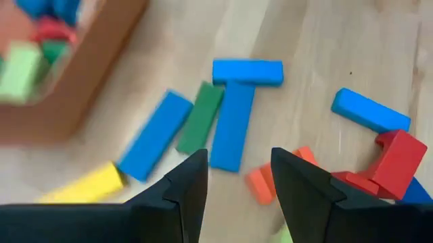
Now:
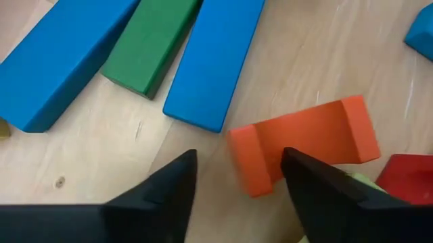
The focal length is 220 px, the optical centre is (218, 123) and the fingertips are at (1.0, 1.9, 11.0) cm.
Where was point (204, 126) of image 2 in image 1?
[229, 169]
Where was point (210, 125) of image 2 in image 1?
[232, 168]
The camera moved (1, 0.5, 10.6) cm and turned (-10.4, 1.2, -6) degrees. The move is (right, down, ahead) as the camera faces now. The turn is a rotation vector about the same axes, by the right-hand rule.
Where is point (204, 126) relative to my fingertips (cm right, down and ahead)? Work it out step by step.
Same point in image 1: (229, 169)
Lens distortion: small
With the camera's turn undone = (229, 169) rotated by (10.4, -1.2, 6) degrees = (222, 129)
Disparity in x = 222 - 204 = 18 px
Pixels from centre = 222 - 218 = 4 px
Depth = (focal length × move right - pixels from centre × move ahead) / disparity = (220 × 1 - 4 × 10.6) / 18 = (220 - 42.4) / 18 = 177.6 / 18 = 9.9 cm
Right of the camera = (x - centre x) × depth / focal length = (204 - 218) × 9.9 / 220 = -0.6 cm
Down from the camera = (y - centre y) × depth / focal length = (126 - 123) × 9.9 / 220 = 0.1 cm
Offset = (right, down, depth) - fingertips = (-0.6, 0.1, 9.9) - (1.0, 1.9, 11.0) = (-1.6, -1.8, -1.1) cm
Would the fingertips close on that exact spot? no
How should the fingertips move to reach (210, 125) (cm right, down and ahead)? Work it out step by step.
Same point in image 1: (232, 168)
Lens distortion: small
With the camera's turn undone = (232, 168) rotated by (10.4, -1.2, 6) degrees = (225, 128)
Disparity in x = 225 - 210 = 15 px
Pixels from centre = 225 - 218 = 7 px
Depth = (focal length × move right - pixels from centre × move ahead) / disparity = (220 × 1 - 7 × 10.6) / 15 = (220 - 74.2) / 15 = 145.8 / 15 = 9.7 cm
Right of the camera = (x - centre x) × depth / focal length = (210 - 218) × 9.7 / 220 = -0.4 cm
Down from the camera = (y - centre y) × depth / focal length = (125 - 123) × 9.7 / 220 = 0.1 cm
Offset = (right, down, depth) - fingertips = (-0.4, 0.1, 9.7) - (1.0, 1.9, 11.0) = (-1.4, -1.8, -1.3) cm
Would the fingertips close on that exact spot? no
